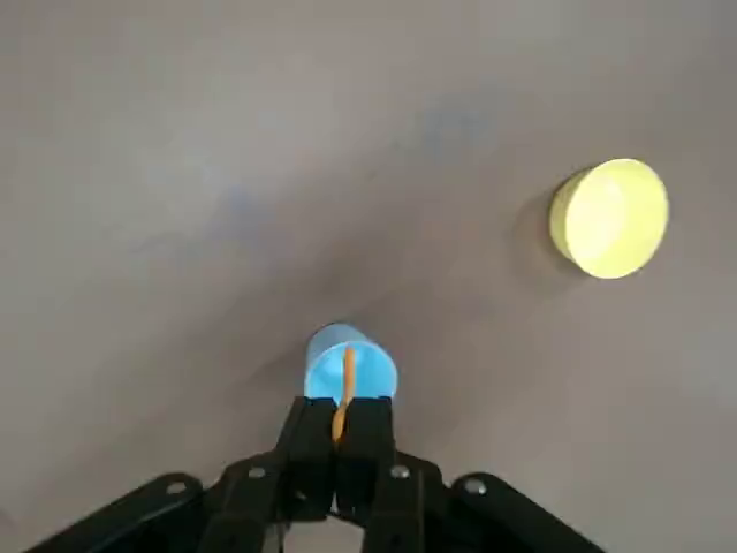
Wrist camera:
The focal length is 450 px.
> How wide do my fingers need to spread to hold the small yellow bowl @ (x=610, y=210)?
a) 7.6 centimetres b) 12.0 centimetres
b)
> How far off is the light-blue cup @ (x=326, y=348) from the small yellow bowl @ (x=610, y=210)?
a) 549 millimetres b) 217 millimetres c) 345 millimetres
c)
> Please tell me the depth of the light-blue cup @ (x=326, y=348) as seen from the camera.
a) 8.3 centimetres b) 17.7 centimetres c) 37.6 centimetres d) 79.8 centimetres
c)
